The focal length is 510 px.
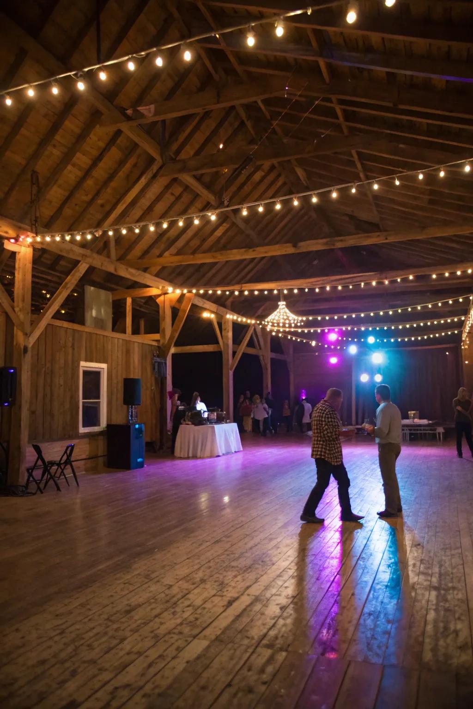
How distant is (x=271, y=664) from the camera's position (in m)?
2.35

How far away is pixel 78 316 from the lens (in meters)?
10.7

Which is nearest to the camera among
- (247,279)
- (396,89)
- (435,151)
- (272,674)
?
(272,674)

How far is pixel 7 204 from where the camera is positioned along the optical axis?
7.35 meters

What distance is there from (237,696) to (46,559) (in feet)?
8.24

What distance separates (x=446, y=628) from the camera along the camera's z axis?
2.72m

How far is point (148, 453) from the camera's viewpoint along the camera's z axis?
11633 millimetres

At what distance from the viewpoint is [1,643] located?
262 centimetres

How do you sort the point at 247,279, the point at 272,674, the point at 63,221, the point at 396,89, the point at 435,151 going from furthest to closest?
the point at 247,279
the point at 63,221
the point at 435,151
the point at 396,89
the point at 272,674

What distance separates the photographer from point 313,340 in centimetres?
1852

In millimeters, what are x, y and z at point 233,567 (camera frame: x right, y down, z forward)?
(-26, 1602, 3814)

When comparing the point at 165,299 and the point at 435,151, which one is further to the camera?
the point at 165,299

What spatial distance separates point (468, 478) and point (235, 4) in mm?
6815

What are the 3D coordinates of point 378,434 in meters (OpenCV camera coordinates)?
(1.44, 0.81, 5.13)

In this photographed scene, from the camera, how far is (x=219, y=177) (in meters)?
9.71

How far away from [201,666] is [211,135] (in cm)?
839

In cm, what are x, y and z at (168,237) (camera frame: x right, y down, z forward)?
(-141, -243, 1048)

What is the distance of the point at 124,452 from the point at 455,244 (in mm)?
8061

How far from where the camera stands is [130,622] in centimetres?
287

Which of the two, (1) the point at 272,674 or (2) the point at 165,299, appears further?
(2) the point at 165,299

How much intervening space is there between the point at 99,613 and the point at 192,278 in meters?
10.0

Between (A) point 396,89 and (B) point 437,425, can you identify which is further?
(B) point 437,425

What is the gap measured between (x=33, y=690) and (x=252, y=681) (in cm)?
95
